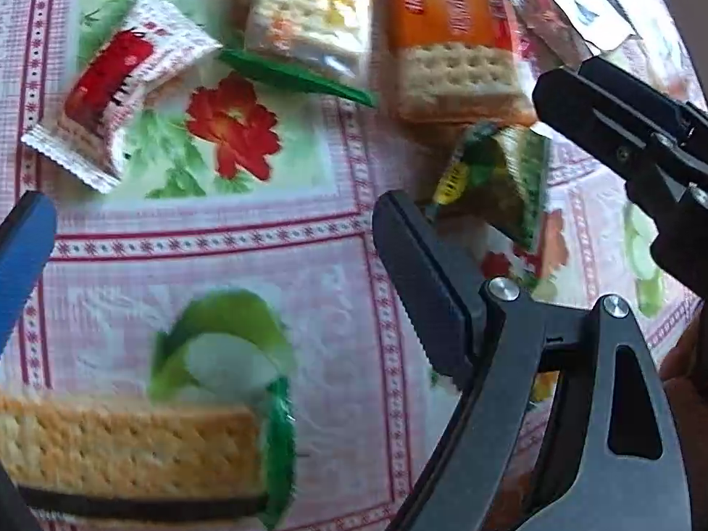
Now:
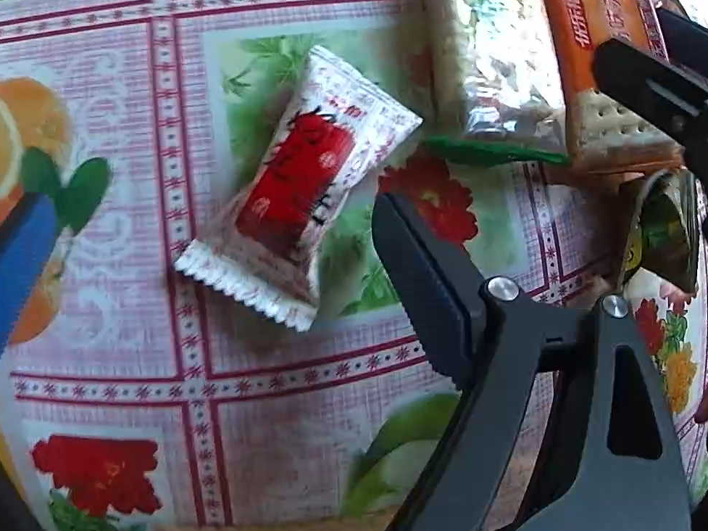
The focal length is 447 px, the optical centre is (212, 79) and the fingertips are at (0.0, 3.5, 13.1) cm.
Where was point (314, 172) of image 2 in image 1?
[120, 69]
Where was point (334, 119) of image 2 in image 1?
[143, 35]
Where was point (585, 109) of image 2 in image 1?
[409, 62]
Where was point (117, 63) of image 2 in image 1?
[8, 2]
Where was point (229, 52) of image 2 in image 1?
out of view
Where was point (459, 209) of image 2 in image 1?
[262, 128]
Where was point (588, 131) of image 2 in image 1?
[411, 80]
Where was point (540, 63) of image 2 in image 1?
[352, 17]
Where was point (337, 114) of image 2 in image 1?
[146, 33]
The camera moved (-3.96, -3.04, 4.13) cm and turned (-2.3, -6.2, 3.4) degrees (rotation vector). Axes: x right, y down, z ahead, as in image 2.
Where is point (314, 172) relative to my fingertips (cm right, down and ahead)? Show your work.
Match in image 1: (120, 69)
Lens distortion: small
Without the rotation = (120, 69) rotated by (2.3, 6.2, -3.4) degrees = (168, 55)
Disparity in x = 168 - 314 = -146 px
Pixels from centre = 168 - 212 = -44 px
Depth = (focal length * move right - pixels from centre * move ahead) / disparity = (447 * (-3.96) - (-44) * 4.13) / (-146) = (-1770.12 - (-181.72)) / (-146) = -1588.4 / (-146) = 10.9 cm
Right of the camera ≈ 2.6 cm
Down from the camera ≈ 2.4 cm
From the fingertips = (right, down, depth) - fingertips = (2.6, 2.4, 10.9) - (0.0, 3.5, 13.1) = (2.6, -1.1, -2.2) cm
Would the fingertips close on that exact spot? maybe
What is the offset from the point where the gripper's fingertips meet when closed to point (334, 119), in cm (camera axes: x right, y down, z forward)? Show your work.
Match in image 1: (143, 35)
Lens distortion: small
Without the rotation = (143, 35) rotated by (2.3, 6.2, -3.4) degrees = (189, 20)
Disparity in x = 189 - 334 = -145 px
Pixels from centre = 189 - 212 = -23 px
Depth = (focal length * move right - pixels from centre * move ahead) / disparity = (447 * (-3.96) - (-23) * 4.13) / (-145) = (-1770.12 - (-94.99)) / (-145) = -1675.13 / (-145) = 11.6 cm
Right of the camera = (x - centre x) * depth / focal length = (334 - 212) * 11.6 / 447 = 3.2 cm
Down from the camera = (y - centre y) * depth / focal length = (119 - 79) * 11.6 / 447 = 1.0 cm
From the fingertips = (right, down, depth) - fingertips = (3.2, 1.0, 11.6) - (0.0, 3.5, 13.1) = (3.2, -2.5, -1.5) cm
Would the fingertips close on that exact spot? no
